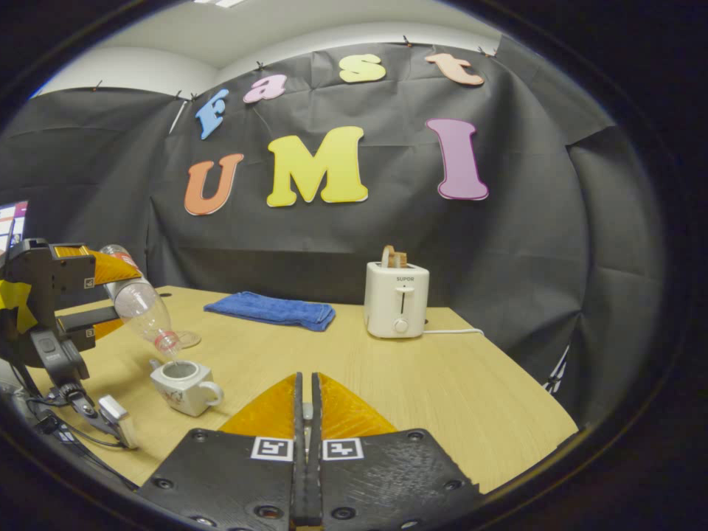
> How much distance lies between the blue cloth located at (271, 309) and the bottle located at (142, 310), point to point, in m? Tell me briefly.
About 0.420 metres.
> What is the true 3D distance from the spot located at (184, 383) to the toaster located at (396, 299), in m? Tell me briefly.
0.388 metres
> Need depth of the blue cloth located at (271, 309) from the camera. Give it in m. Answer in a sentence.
It's roughly 0.577 metres from the lens.
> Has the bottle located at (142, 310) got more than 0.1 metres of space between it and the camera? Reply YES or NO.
YES
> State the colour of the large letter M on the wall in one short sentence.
The large letter M is yellow.
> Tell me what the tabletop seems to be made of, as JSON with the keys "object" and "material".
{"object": "tabletop", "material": "wood"}
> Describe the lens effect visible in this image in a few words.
Fisheye distortion with dark, vignetted corners
